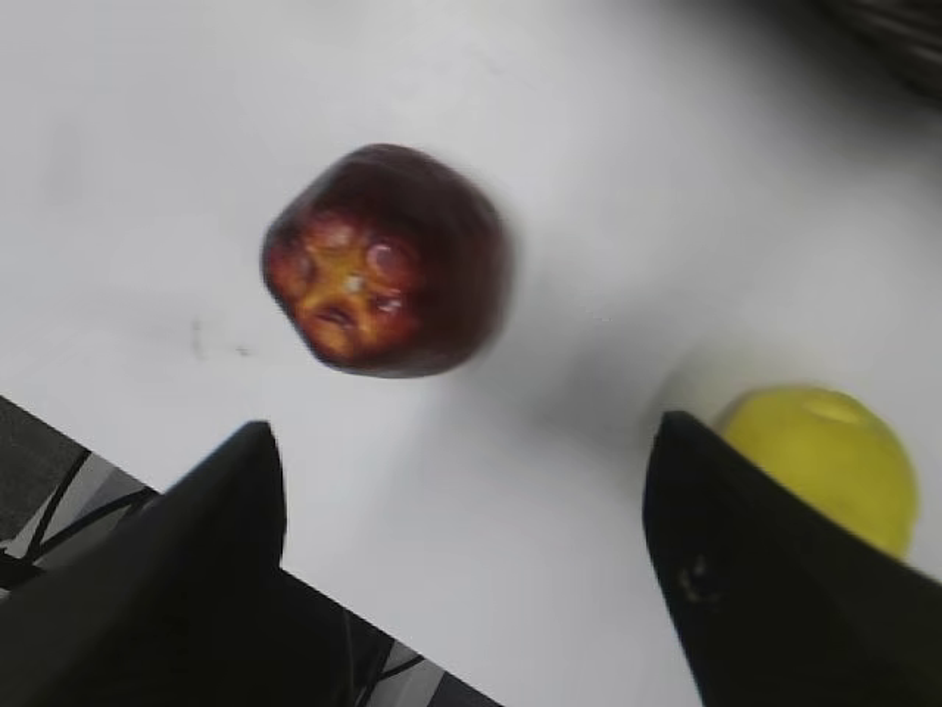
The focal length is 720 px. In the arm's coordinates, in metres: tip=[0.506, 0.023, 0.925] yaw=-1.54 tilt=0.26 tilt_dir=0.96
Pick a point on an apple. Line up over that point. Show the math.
Apple: at (386, 261)
Where the gripper would land: (541, 295)
Gap right in the image ≈ -0.034 m
Gap up in the image ≈ 0.023 m
Image right, in the arm's axes = (cos(yaw), sin(yaw)) = (cos(-1.54), sin(-1.54)) = (0.031, -1.000)
Image up, in the arm's axes = (-sin(yaw), cos(yaw)) = (1.000, 0.031)
Move = gap right · image right + gap up · image up = -0.034 · (0.031, -1.000) + 0.023 · (1.000, 0.031) = (0.022, 0.035) m
Target = tip + move = (0.506, 0.023) + (0.022, 0.035) = (0.528, 0.058) m
Length of the move = √(0.022² + 0.035²) = 0.041 m
Lined up before the move (within 0.02 m)? 0.041 ≥ 0.02, so no
